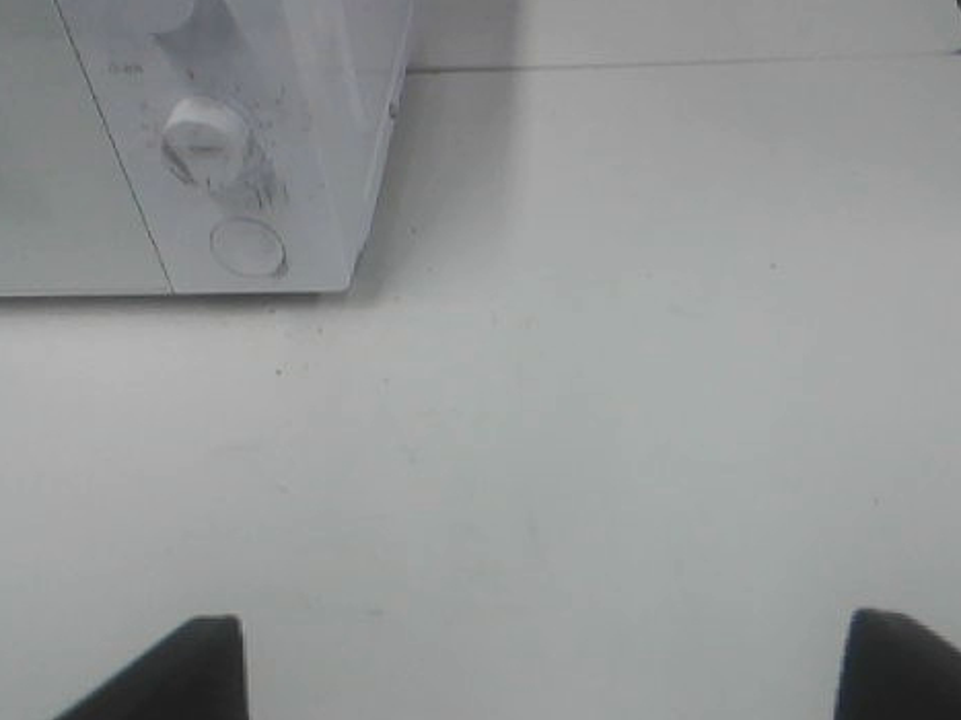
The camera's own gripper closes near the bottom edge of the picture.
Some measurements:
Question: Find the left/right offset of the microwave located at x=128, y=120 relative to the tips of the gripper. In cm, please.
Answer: 17.6 centimeters left

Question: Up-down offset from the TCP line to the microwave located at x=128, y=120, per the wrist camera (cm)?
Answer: 3.2 centimeters up

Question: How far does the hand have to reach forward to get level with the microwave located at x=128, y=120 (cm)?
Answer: Approximately 38.5 centimeters

